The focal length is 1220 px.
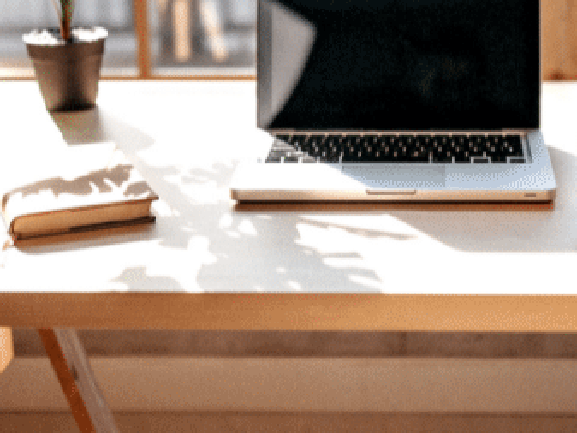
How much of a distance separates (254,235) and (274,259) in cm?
9

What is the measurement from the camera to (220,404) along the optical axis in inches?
109

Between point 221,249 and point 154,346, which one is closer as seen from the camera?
point 221,249

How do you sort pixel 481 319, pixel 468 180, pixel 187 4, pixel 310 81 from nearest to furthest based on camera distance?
pixel 481 319, pixel 468 180, pixel 310 81, pixel 187 4

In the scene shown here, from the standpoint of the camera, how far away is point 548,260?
1.37 metres

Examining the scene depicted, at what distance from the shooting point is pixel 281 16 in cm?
188

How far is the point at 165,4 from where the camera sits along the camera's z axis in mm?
2551

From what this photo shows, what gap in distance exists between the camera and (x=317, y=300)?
131 cm

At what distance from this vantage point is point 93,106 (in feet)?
6.75

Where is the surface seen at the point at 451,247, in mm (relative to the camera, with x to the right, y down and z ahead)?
(189, 36, 1421)

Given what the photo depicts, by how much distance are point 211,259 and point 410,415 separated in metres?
1.40

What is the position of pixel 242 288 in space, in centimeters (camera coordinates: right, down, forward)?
(-5, 8, 133)

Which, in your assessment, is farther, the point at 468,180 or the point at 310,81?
the point at 310,81

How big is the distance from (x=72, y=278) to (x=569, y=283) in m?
0.54

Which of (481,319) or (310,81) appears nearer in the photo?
(481,319)

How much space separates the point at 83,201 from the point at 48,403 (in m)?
1.39

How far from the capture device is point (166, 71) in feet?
8.49

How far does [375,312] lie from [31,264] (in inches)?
15.9

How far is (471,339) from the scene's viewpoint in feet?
8.79

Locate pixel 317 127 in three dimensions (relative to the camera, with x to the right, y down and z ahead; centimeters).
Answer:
(4, -14, 185)

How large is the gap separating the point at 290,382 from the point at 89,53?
103 centimetres

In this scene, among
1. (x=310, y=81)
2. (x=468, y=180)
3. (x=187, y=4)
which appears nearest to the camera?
(x=468, y=180)

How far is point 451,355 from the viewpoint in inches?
106
